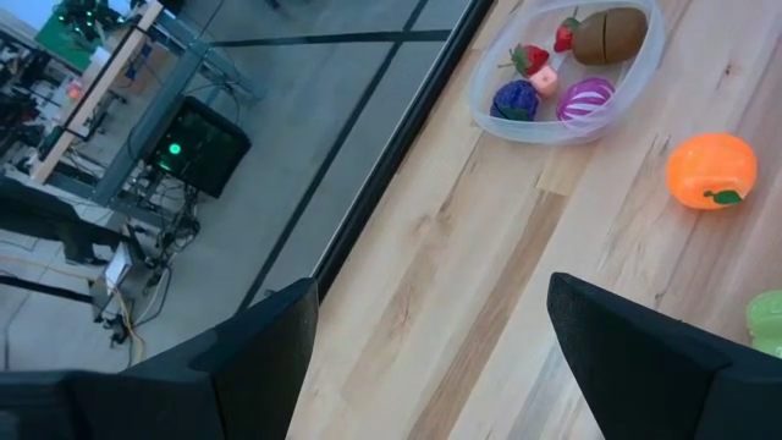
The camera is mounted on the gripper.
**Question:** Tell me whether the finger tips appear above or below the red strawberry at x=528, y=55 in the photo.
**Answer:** below

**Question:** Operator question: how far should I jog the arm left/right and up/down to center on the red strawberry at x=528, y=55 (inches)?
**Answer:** right by 5.4in, up by 3.2in

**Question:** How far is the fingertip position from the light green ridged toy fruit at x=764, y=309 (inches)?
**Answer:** 10.1in

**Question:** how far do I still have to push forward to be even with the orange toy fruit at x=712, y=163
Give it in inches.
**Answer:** 7.0in

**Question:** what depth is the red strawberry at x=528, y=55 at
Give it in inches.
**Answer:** 17.2in

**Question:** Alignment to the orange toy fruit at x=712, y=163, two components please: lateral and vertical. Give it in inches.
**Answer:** right by 8.3in, up by 0.1in

